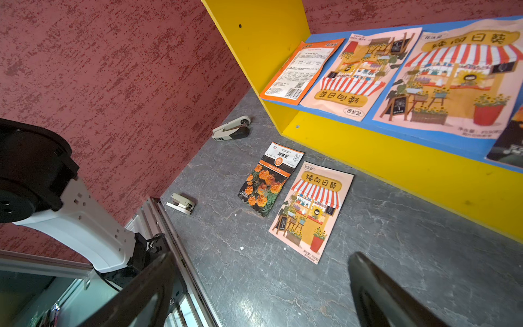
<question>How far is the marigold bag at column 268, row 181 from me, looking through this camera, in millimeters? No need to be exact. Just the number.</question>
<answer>463</answer>
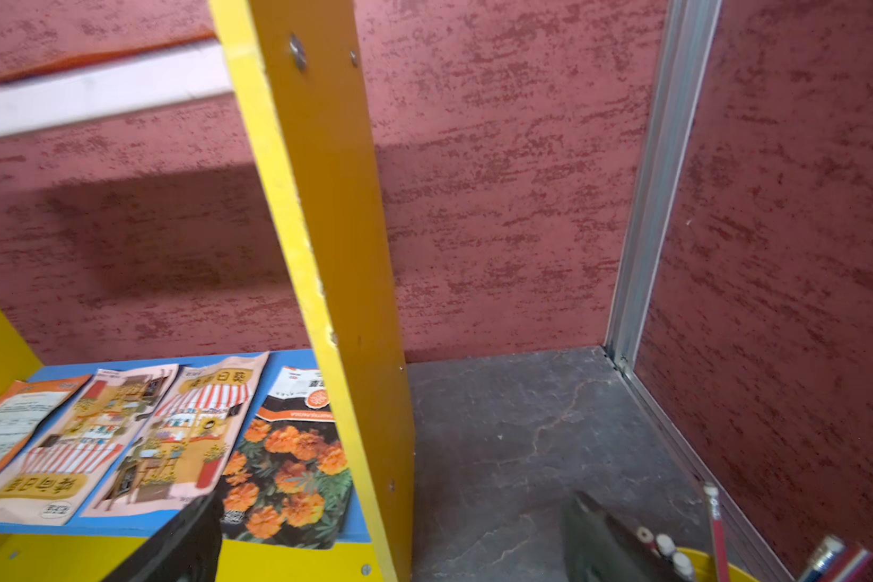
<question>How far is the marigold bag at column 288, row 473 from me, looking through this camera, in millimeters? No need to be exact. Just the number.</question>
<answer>287</answer>
